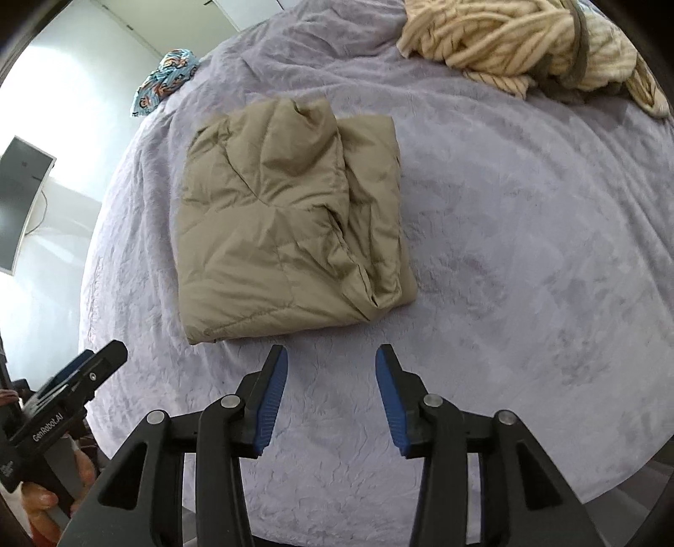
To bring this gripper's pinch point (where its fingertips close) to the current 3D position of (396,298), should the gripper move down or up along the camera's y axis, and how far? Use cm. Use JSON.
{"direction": "up", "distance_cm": 2.7}

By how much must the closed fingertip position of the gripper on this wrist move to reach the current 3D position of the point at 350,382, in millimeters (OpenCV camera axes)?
(20, 68, 141)

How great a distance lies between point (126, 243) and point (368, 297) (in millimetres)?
638

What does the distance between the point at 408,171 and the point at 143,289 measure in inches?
20.99

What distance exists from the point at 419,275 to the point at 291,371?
185mm

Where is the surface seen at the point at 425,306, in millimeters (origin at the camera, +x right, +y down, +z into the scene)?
(101, 21, 265)

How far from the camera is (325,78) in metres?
0.408

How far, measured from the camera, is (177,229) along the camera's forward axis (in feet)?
0.957

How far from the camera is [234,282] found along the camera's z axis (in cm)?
22.7

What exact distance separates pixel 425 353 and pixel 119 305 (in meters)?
0.639

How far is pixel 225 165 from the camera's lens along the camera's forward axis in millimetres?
260

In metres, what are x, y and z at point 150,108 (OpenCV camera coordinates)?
(-0.836, -0.827, 0.762)

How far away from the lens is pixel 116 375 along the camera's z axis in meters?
0.424

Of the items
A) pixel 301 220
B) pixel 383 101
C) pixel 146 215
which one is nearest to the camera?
pixel 301 220

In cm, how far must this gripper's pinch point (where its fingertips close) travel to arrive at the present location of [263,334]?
12.7

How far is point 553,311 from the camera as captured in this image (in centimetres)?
21.3

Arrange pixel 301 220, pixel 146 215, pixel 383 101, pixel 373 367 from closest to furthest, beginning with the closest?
1. pixel 301 220
2. pixel 373 367
3. pixel 383 101
4. pixel 146 215

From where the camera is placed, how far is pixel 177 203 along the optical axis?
469 millimetres

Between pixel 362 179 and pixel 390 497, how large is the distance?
13.20 inches

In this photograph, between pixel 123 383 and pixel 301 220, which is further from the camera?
pixel 123 383

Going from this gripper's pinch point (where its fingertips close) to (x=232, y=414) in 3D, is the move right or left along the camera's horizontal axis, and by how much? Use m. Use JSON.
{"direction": "left", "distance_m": 0.032}

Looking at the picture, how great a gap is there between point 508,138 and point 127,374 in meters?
0.837

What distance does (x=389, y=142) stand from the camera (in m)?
0.234

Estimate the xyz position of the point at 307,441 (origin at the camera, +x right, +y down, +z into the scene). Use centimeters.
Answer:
(-2.7, 18.1, 26.4)

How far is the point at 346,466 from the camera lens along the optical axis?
0.240m

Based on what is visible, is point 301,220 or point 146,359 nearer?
point 301,220
